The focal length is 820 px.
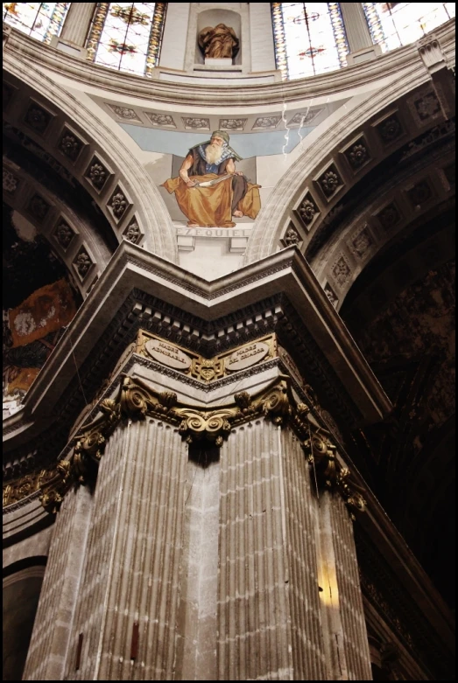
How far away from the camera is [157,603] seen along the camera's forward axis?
696 centimetres

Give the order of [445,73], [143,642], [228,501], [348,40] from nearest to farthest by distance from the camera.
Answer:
[143,642] → [228,501] → [445,73] → [348,40]

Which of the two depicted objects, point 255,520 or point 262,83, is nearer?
point 255,520

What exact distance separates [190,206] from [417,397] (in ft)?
20.3

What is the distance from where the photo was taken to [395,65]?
484 inches

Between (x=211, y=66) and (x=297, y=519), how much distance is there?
906cm

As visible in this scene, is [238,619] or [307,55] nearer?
[238,619]

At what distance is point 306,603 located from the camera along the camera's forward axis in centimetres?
718

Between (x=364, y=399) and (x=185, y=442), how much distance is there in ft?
9.45

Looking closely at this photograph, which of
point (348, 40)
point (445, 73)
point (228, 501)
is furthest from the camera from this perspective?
point (348, 40)

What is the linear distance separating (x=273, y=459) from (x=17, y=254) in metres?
7.31

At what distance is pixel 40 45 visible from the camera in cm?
1259

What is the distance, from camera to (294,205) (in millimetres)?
11406

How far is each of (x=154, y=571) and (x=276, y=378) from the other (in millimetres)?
2397

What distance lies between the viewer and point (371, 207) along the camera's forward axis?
12305mm

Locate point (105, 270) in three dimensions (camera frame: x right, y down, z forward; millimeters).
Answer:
(-1407, -808, 9391)

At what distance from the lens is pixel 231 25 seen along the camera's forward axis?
15.1 m

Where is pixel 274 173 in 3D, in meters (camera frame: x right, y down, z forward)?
(0.66, -2.42, 11.88)

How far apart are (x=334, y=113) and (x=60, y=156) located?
162 inches

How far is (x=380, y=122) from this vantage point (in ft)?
39.3

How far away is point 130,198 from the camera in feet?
37.4

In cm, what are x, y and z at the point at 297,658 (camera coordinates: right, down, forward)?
(55, 253, 659)

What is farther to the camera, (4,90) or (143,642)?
(4,90)
